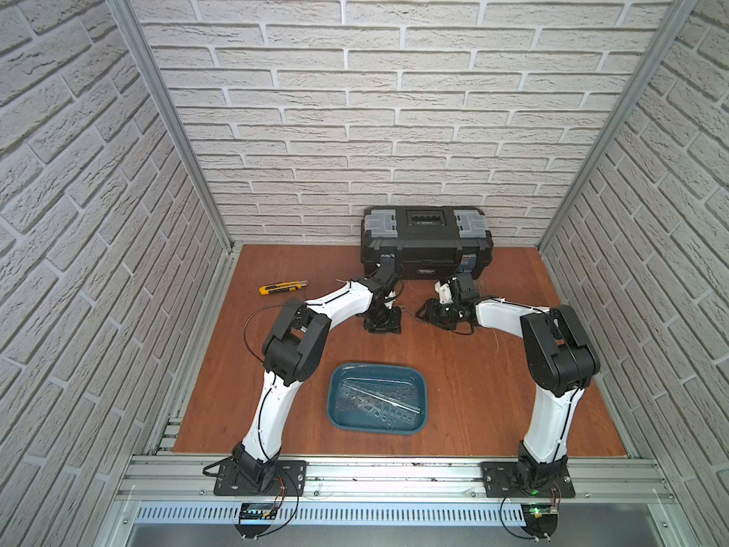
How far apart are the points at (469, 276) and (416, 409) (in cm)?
36.7
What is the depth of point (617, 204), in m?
0.900
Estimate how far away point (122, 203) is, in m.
0.728
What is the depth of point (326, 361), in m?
0.943
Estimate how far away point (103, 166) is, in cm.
67.3
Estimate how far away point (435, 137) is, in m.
0.956
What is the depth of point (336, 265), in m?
1.168
